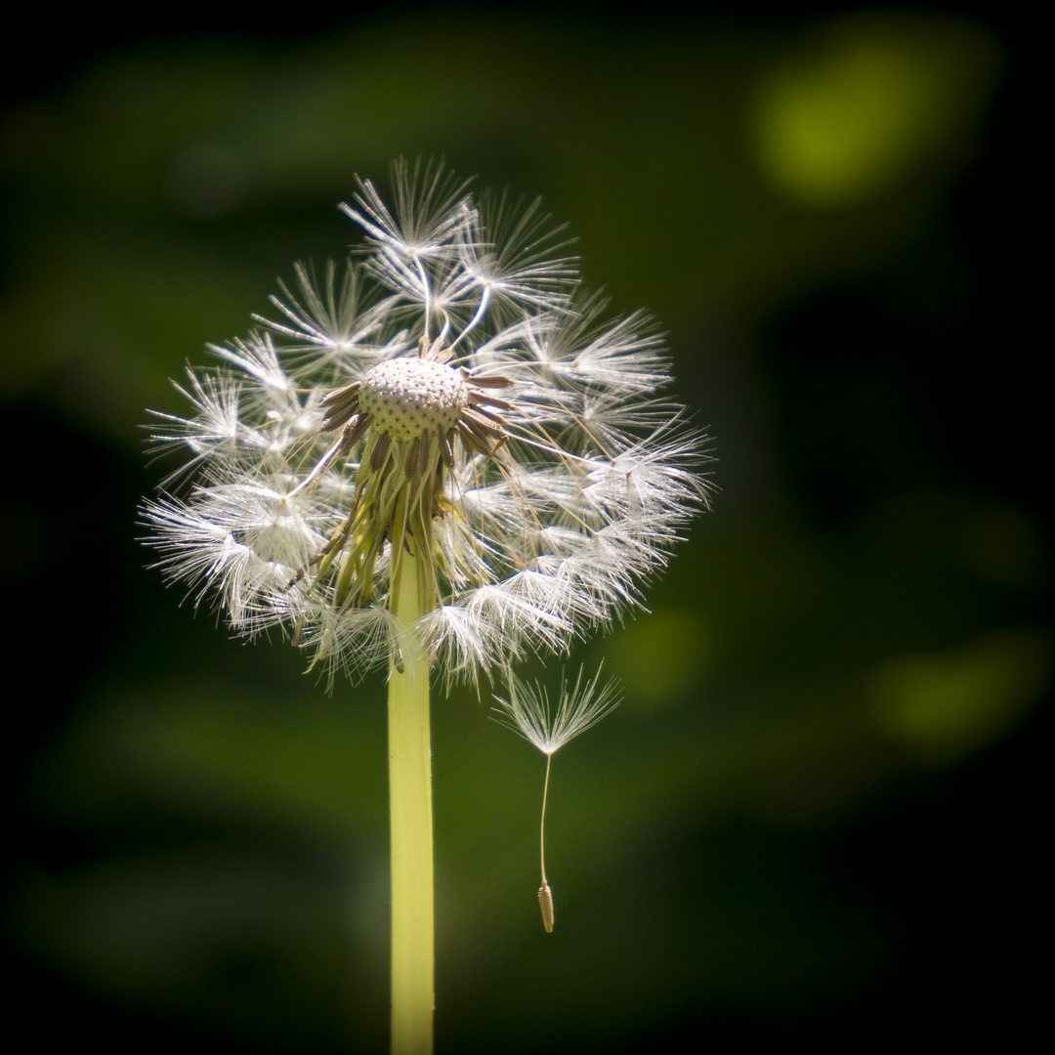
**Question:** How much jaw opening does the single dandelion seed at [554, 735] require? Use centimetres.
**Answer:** 0.8

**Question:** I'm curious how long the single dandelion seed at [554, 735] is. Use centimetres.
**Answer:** 1.8

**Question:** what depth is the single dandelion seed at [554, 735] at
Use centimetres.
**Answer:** 9.4

